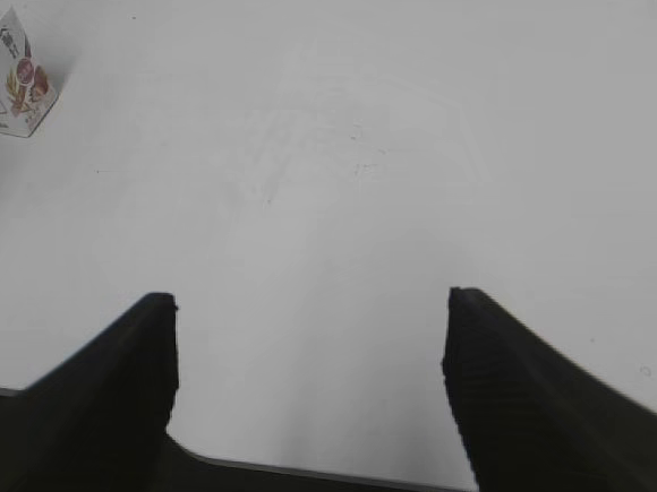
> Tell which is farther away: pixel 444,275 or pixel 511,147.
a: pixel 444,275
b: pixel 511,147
b
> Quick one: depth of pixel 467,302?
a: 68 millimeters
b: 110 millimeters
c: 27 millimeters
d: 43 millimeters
b
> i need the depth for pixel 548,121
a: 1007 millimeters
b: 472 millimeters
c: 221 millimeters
b
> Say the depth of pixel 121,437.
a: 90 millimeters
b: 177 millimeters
a
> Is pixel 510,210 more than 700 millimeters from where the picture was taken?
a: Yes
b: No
b
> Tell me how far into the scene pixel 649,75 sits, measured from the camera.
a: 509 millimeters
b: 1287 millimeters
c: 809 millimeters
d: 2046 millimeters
a
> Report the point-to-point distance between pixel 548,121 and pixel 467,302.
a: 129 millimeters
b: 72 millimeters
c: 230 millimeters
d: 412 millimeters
d
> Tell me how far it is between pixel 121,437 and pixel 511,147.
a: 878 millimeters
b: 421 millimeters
b
